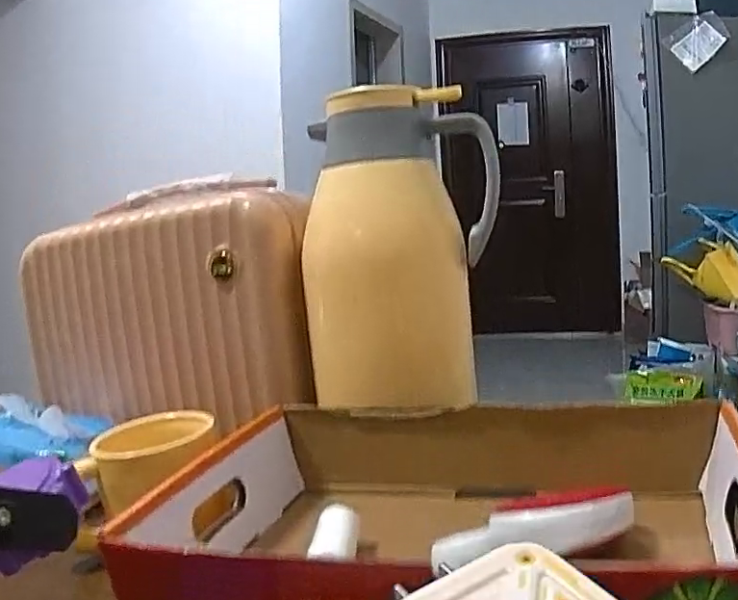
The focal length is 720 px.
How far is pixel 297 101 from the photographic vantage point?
3.036 metres

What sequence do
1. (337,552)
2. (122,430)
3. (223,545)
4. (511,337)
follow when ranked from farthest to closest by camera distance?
(511,337) > (122,430) > (223,545) > (337,552)

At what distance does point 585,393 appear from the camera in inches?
137.61

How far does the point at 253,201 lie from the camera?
595mm

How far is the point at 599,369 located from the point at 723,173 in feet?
5.022

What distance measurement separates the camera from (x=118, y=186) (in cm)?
322.1

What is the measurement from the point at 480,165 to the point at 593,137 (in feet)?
2.590

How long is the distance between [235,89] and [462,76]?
2278mm

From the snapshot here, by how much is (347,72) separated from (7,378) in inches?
95.94

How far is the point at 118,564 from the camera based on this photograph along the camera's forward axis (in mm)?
328

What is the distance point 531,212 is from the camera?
467.5 cm

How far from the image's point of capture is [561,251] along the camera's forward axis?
4.614 metres

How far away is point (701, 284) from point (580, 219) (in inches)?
81.84

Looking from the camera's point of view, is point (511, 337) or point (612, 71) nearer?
point (612, 71)

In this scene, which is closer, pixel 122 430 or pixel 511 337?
pixel 122 430

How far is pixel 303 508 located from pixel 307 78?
2873mm

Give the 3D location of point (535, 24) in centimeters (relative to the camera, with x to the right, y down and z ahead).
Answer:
(101.5, -189.8, 451.9)

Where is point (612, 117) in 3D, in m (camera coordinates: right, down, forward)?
(1.516, -1.246, 4.408)

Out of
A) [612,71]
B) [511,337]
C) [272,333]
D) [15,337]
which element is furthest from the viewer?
[511,337]

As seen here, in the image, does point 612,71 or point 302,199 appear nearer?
point 302,199

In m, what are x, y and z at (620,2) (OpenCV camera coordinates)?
(1.520, -2.045, 4.273)

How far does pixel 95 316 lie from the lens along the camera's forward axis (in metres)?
0.650

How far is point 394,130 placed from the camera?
0.574m
